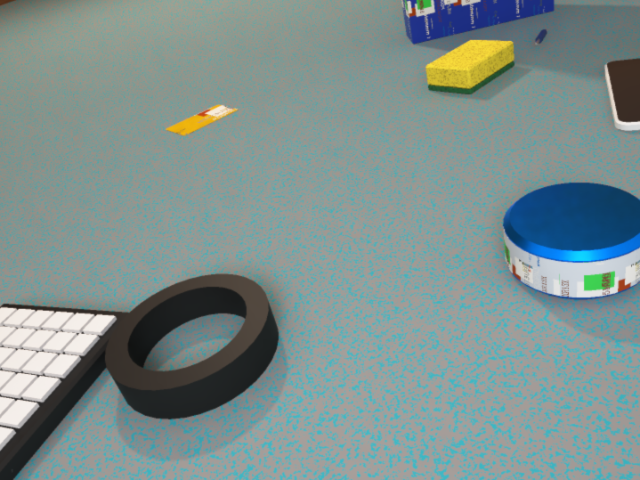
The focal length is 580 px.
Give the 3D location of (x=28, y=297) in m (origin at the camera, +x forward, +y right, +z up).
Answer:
(0.482, -0.241, -0.048)

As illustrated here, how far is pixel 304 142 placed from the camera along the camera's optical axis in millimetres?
626

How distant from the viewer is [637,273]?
32.6 centimetres

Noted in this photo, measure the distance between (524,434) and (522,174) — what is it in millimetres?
253

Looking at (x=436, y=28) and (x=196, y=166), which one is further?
(x=436, y=28)

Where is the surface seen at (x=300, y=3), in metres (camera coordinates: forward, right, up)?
(1.324, -0.045, 0.545)

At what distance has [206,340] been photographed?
1.256ft

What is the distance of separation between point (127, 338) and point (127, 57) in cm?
102.5

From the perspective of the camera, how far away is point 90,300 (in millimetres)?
456

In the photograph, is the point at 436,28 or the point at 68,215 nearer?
the point at 68,215

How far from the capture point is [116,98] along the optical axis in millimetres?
967

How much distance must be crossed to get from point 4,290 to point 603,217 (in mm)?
471

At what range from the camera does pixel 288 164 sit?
58.8cm

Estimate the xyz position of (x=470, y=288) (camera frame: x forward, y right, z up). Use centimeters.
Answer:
(36.7, 9.6, -3.1)

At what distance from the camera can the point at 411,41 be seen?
0.853m

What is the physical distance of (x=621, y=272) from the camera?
1.051ft

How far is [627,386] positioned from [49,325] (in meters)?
0.364

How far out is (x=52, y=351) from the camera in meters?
0.385

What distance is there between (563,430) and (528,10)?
2.376 ft

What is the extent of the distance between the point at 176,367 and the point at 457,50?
19.88 inches
